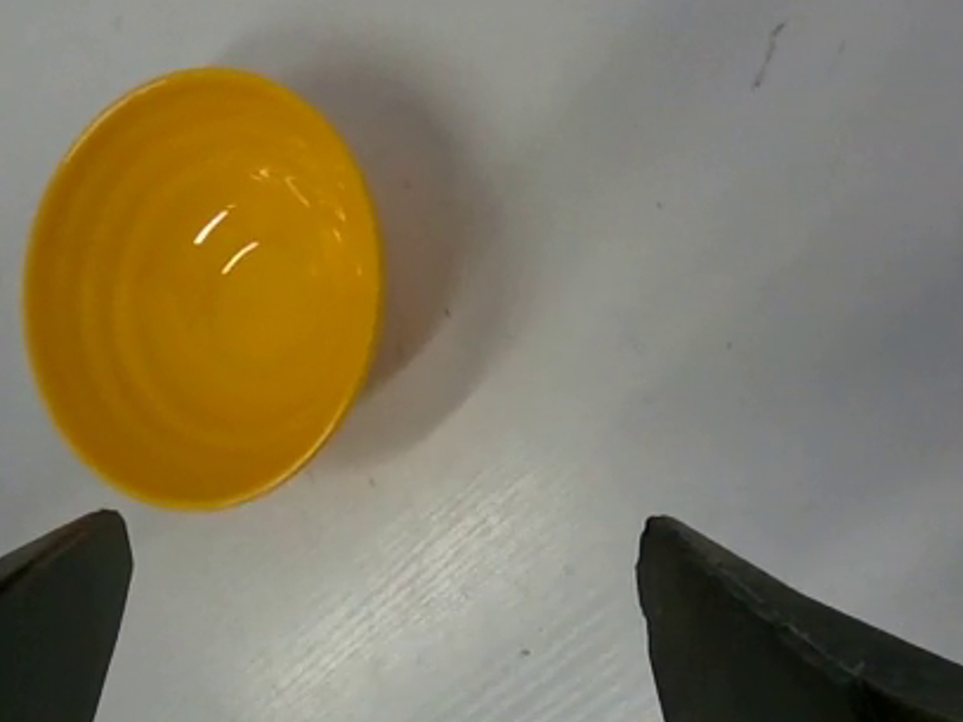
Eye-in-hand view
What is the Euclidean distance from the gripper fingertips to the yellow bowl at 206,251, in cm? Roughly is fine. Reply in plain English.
The yellow bowl at 206,251 is located 18 centimeters from the end effector's fingertips.
